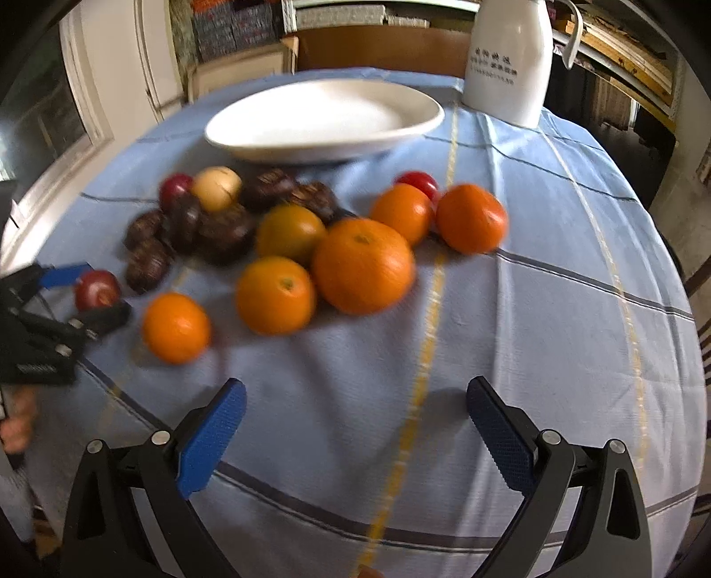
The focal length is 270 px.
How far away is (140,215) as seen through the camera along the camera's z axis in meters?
0.171

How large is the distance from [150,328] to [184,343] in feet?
0.064

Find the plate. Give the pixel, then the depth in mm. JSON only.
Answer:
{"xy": [325, 120], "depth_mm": 270}

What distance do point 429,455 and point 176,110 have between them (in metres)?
1.761

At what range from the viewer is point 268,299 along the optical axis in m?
0.112

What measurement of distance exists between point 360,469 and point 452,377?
0.192ft

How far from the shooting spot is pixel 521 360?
0.122m

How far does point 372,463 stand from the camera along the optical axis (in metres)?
0.099

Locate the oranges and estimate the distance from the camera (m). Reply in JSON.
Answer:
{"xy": [362, 265], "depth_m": 0.115}

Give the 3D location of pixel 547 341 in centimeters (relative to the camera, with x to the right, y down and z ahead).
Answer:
(10.7, 2.2, 12.6)

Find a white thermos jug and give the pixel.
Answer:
(511, 62)

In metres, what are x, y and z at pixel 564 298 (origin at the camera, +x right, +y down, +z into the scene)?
(0.135, -0.003, 0.142)

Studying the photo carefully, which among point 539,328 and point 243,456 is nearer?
point 243,456

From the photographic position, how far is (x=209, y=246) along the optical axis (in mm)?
154

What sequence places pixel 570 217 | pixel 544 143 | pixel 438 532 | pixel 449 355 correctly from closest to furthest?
pixel 438 532, pixel 449 355, pixel 570 217, pixel 544 143

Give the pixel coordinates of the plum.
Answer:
(97,289)

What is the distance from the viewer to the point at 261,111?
28.3cm

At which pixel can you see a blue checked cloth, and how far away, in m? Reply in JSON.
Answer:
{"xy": [533, 267], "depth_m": 0.156}

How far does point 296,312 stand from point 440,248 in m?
0.099

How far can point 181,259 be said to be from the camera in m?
0.165

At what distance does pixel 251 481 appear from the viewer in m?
0.093

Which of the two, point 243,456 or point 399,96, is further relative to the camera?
point 399,96
